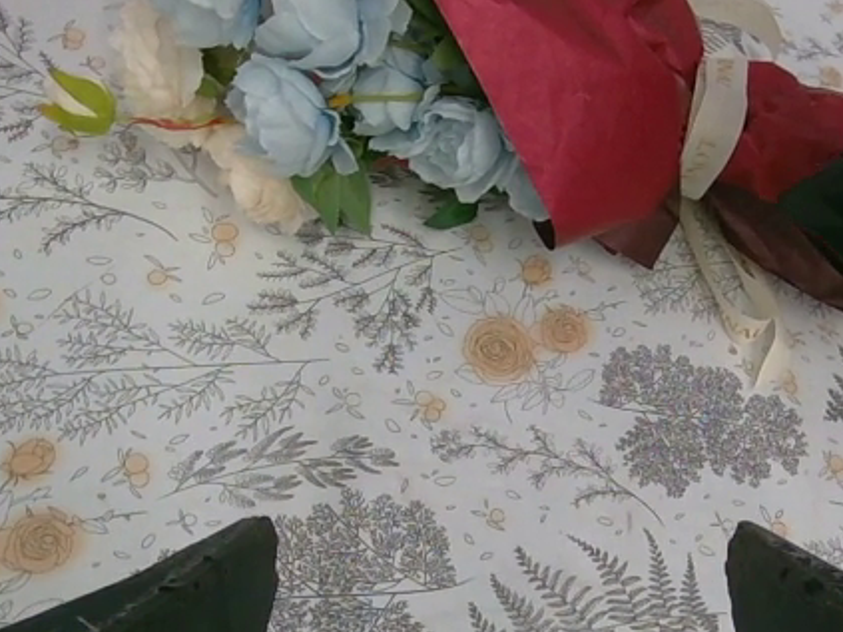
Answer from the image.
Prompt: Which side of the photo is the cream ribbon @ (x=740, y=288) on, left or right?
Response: right

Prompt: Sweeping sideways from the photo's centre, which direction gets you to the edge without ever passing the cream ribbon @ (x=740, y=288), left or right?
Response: left

